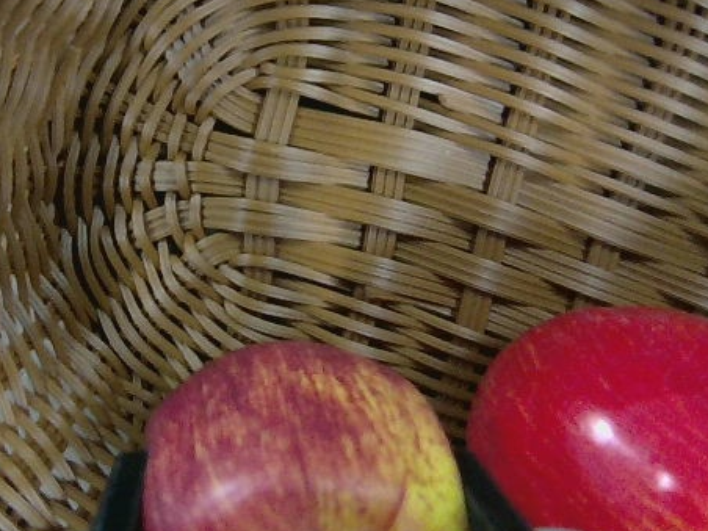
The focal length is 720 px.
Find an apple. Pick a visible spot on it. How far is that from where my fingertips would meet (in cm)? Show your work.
Where the fingertips would meet: pixel (296, 492), depth ≈ 16.0 cm
Apple: pixel (303, 483), depth ≈ 12.8 cm
Ahead = object depth − fingertip depth = 12.8 − 16.0 = -3.2 cm
Right of the fingertips ≈ -0.1 cm
Down from the fingertips ≈ -1.3 cm
Straight-line distance = √(ahead² + right² + down²) = √((-3.2)² + (-0.1)² + (-1.3)²) = 3.5 cm
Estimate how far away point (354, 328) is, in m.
0.200
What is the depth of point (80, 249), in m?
0.198
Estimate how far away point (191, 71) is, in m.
0.187
